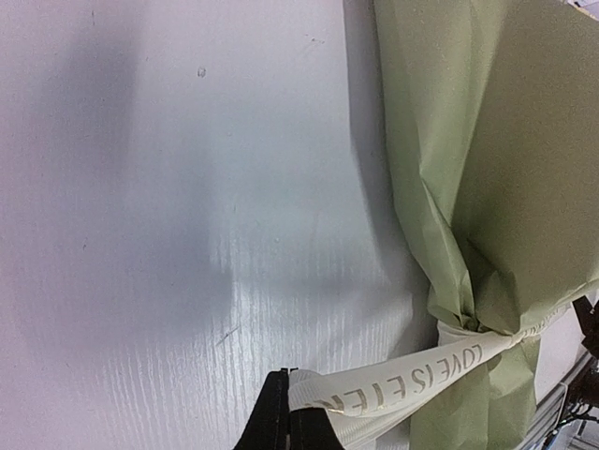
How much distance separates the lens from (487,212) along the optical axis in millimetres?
135

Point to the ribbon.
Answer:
(402,384)

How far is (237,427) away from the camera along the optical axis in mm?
139

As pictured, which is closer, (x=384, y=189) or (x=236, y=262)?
(x=236, y=262)

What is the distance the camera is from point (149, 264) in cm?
12.3

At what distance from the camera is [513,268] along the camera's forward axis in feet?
0.40

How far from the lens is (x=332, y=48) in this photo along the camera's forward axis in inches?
5.99

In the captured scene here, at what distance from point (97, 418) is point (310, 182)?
0.16 m

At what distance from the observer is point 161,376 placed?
0.12m

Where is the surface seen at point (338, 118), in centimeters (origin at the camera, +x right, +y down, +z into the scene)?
(2.4, -5.1, 15.4)

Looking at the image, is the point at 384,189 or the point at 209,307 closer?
the point at 209,307

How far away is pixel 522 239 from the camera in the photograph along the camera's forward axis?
0.12 metres

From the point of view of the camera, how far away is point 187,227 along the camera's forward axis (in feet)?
0.42

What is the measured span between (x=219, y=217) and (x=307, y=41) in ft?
0.32

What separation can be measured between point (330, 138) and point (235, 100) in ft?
0.16

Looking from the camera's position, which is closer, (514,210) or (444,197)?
(514,210)

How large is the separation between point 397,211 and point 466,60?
8.2 cm

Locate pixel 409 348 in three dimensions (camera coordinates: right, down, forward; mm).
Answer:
(74, 81, 181)
